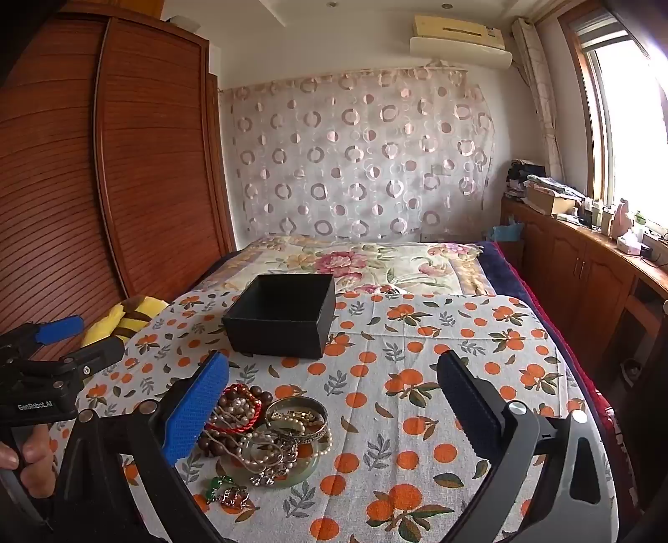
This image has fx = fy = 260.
### Is the spot at (x=200, y=166) nearer the camera than the spot at (x=384, y=318) is? Yes or no?
no

### Judging by depth only, is the spot at (x=534, y=375) nearer to the viewer than the spot at (x=347, y=191)? Yes or no?
yes

### How far from the camera would you say the spot at (x=337, y=154) is? Answer in cm. Digits only.
195.1

### Which is the more distant of the spot at (x=356, y=502) and the spot at (x=471, y=192)?
spot at (x=471, y=192)

### What's the length of the vector from the spot at (x=356, y=502) to the spot at (x=337, y=154)? Answer in cm. Digits only.
218.2

### Give the 3D distance separating the spot at (x=200, y=166) and the spot at (x=471, y=192). Answer in cm. Digits only.
199.9

